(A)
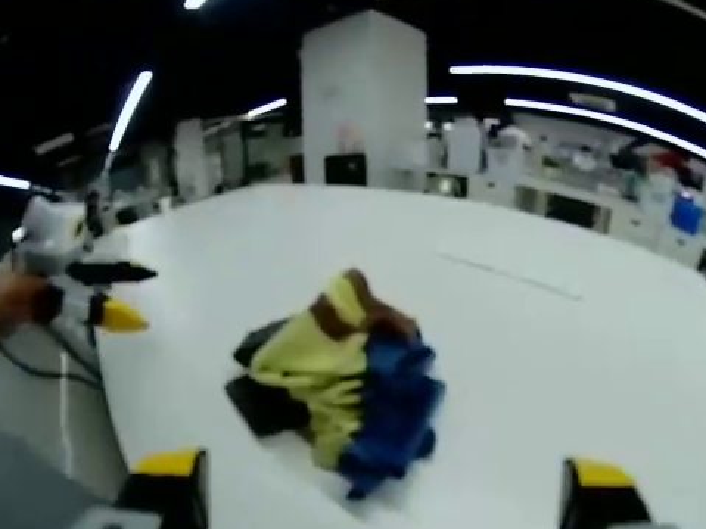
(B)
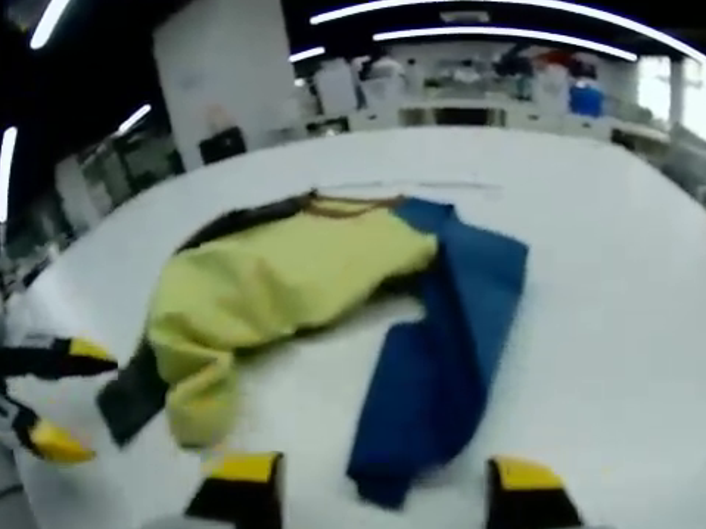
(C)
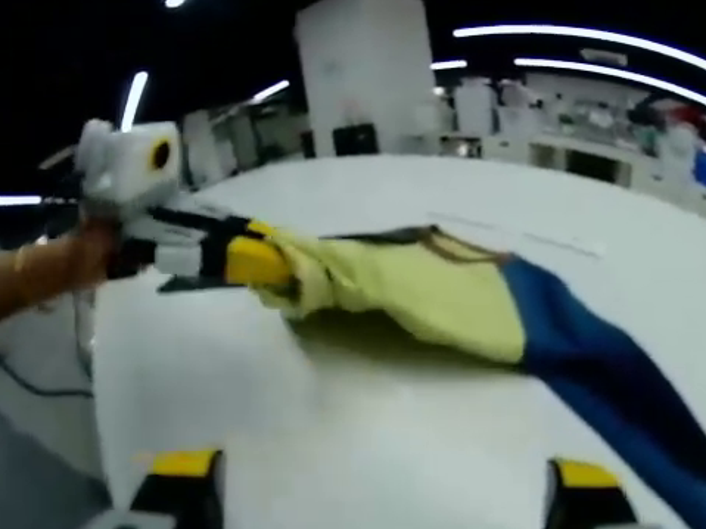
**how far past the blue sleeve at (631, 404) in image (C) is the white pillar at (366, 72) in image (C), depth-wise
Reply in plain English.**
How much farther the white pillar at (366, 72) in image (C) is than the blue sleeve at (631, 404) in image (C) from the camera: 246.4 cm.

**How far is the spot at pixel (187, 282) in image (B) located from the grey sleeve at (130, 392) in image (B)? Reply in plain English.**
Between the spot at pixel (187, 282) in image (B) and the grey sleeve at (130, 392) in image (B), the distance is 10.2 cm.

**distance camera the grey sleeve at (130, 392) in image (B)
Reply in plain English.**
The distance between the lens and the grey sleeve at (130, 392) in image (B) is 17.9 cm.

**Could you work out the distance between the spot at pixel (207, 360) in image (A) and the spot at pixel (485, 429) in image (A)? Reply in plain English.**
Measured in 3D, the distance from the spot at pixel (207, 360) in image (A) to the spot at pixel (485, 429) in image (A) is 29.6 cm.

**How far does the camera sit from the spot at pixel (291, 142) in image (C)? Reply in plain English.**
In camera coordinates, the spot at pixel (291, 142) in image (C) has a depth of 562.0 cm.

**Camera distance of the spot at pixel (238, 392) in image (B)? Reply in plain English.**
The distance between the lens and the spot at pixel (238, 392) in image (B) is 17.0 cm.

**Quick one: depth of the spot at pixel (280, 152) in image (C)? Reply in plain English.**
The estimated depth of the spot at pixel (280, 152) in image (C) from the camera is 570.1 cm.

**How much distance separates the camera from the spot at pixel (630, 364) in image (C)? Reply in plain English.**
The camera depth at the spot at pixel (630, 364) in image (C) is 14.0 cm.

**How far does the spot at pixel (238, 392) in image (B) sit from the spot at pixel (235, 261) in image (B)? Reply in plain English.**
The Euclidean distance from the spot at pixel (235, 261) in image (B) to the spot at pixel (238, 392) in image (B) measures 8.9 cm.

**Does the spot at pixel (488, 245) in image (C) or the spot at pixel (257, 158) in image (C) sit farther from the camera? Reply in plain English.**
Depth comparison of the spot at pixel (488, 245) in image (C) and the spot at pixel (257, 158) in image (C): the farther is the spot at pixel (257, 158) in image (C).

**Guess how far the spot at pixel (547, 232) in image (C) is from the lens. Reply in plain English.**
The spot at pixel (547, 232) in image (C) is at a depth of 41.8 cm.

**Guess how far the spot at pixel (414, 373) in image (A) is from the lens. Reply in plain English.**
The image puts the spot at pixel (414, 373) in image (A) at a depth of 24.1 cm.

